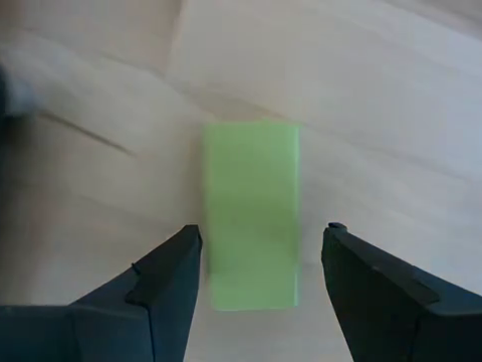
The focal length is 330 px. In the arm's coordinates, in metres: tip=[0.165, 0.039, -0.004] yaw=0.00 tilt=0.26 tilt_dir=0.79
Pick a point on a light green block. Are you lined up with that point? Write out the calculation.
Light green block: at (251, 213)
Where the gripper would land: (255, 241)
Offset right in the image ≈ -0.002 m
Offset up in the image ≈ 0.011 m
Image right, in the arm's axes = (cos(yaw), sin(yaw)) = (cos(0.00), sin(0.00)) = (1.000, 0.000)
Image up, in the arm's axes = (-sin(yaw), cos(yaw)) = (0.000, 1.000)
Move = offset right × image right + offset up × image up = -0.002 × (1.000, 0.000) + 0.011 × (0.000, 1.000) = (-0.002, 0.011) m
Target = tip + move = (0.165, 0.039) + (-0.002, 0.011) = (0.163, 0.050) m
Distance to move = √((-0.002)² + 0.011²) = 0.011 m
Lined up (within 0.02 m)? 0.011 < 0.02, so yes
